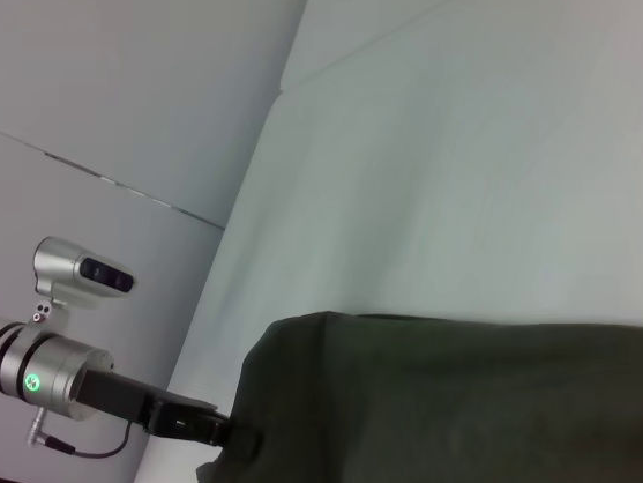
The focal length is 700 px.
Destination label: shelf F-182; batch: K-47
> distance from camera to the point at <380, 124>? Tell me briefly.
0.683 metres, roughly.
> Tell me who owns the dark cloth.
Can't tell from the photo
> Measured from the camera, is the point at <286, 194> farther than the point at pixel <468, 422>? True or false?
True
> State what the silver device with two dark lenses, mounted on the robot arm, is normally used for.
Capturing images
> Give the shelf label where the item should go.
F-182
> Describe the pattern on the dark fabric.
Plain, no visible pattern
